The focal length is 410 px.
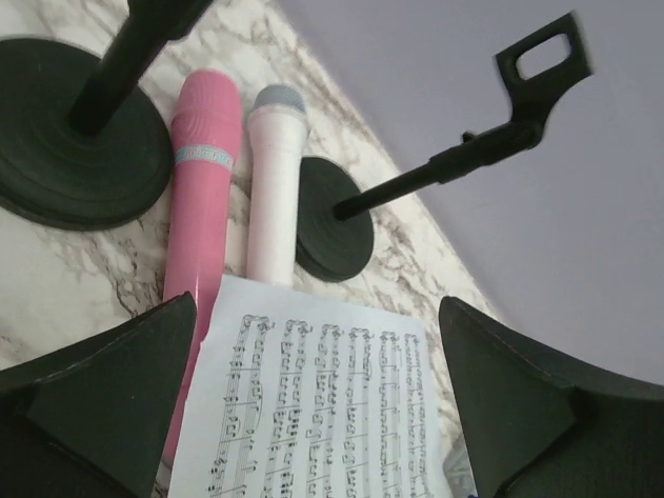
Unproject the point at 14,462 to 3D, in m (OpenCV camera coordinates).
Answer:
(-0.051, 0.035, 0.066)

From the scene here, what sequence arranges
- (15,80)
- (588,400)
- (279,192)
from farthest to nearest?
(279,192) > (15,80) > (588,400)

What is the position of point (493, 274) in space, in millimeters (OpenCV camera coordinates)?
(229, 36, 585)

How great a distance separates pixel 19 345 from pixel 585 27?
47.6 centimetres

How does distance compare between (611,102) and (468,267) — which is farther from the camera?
(468,267)

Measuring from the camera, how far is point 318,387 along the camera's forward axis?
0.963 feet

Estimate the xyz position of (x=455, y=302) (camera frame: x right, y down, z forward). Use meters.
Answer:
(0.041, 0.018, 0.137)

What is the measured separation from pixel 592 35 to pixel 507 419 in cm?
40.6

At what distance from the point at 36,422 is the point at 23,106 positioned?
0.647 ft

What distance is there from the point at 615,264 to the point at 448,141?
0.870ft

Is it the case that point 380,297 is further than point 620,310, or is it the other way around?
point 620,310

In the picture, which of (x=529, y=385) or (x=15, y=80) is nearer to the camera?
(x=529, y=385)

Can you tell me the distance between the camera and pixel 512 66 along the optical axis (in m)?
0.245

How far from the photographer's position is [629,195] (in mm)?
447

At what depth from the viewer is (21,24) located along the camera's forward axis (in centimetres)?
23.4

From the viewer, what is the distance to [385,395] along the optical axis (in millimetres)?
369

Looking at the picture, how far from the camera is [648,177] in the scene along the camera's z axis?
1.405 feet

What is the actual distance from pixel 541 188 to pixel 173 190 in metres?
0.406

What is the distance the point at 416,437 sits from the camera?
0.385 meters

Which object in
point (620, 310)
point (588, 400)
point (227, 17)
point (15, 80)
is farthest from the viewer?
point (620, 310)

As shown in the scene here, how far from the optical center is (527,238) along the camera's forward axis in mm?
527

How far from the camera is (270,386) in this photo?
9.91 inches
